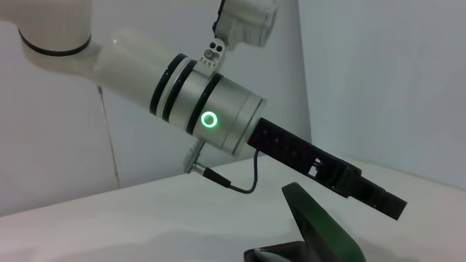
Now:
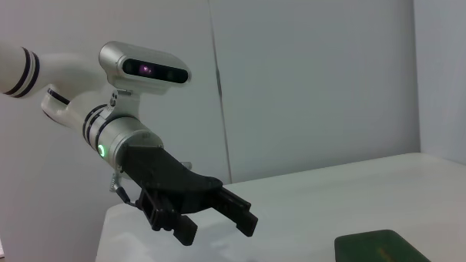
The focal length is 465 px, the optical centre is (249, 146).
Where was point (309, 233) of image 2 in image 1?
[195, 240]
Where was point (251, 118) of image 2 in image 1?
[135, 119]
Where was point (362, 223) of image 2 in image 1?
[250, 224]
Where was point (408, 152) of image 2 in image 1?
hidden
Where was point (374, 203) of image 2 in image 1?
[263, 201]
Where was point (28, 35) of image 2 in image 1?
out of view
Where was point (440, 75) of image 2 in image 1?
[322, 68]
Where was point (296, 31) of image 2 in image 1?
[177, 26]
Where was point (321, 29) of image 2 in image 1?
[204, 24]
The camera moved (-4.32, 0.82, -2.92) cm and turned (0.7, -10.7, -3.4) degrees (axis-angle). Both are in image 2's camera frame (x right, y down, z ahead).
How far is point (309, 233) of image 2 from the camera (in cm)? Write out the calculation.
Same point in image 1: (195, 240)
Lens distortion: small
With the camera's turn undone = (195, 240) rotated by (-0.7, 10.7, 3.4) degrees = (276, 245)
Parallax in x = 276 − 309 = -33 px
Pixels from centre = 276 − 249 = 27 px
Depth = (focal length × move right − pixels from centre × move ahead) ÷ parallax = (465 × (-4.32) − 27 × (-2.92)) ÷ (-33) = (-2008.8 − (-78.84)) ÷ (-33) = -1929.96 ÷ (-33) = 58.5 cm
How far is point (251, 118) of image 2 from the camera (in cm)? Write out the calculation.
Same point in image 1: (135, 119)
Lens distortion: small
With the camera's turn undone = (135, 119) rotated by (-0.7, 10.7, 3.4) degrees = (226, 121)
Parallax in x = 226 − 251 = -25 px
Pixels from centre = 226 − 249 = -23 px
Depth = (focal length × move right − pixels from centre × move ahead) ÷ parallax = (465 × (-4.32) − (-23) × (-2.92)) ÷ (-25) = (-2008.8 − 67.16) ÷ (-25) = -2075.96 ÷ (-25) = 83.0 cm
